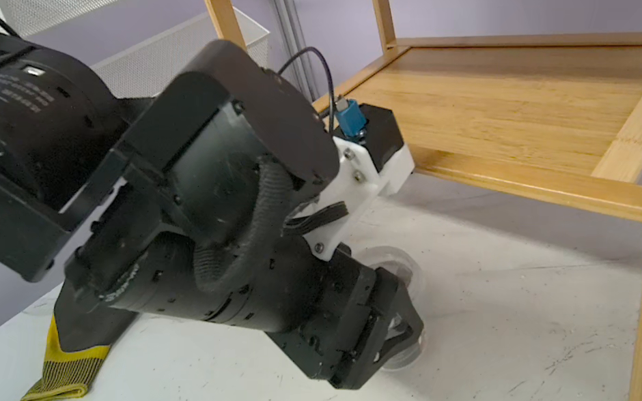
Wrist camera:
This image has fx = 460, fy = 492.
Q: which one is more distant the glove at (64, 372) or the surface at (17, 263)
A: The glove at (64, 372).
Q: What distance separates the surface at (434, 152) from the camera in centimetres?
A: Approx. 33.3 cm.
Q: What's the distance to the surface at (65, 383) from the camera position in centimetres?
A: Approx. 50.1 cm.
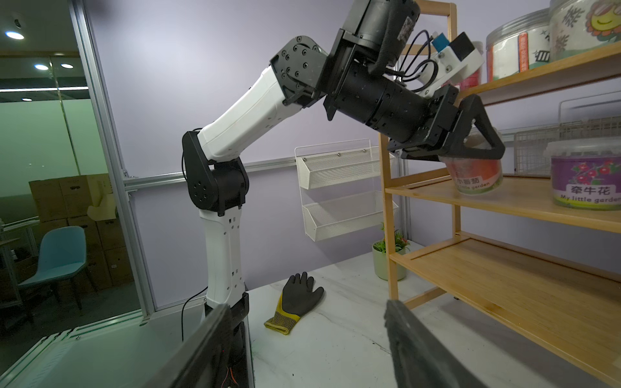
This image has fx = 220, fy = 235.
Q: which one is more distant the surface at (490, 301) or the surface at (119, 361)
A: The surface at (119, 361).
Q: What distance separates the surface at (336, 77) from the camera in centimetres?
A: Approx. 26.4 cm.
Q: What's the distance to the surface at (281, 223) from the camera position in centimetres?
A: Approx. 82.6 cm.
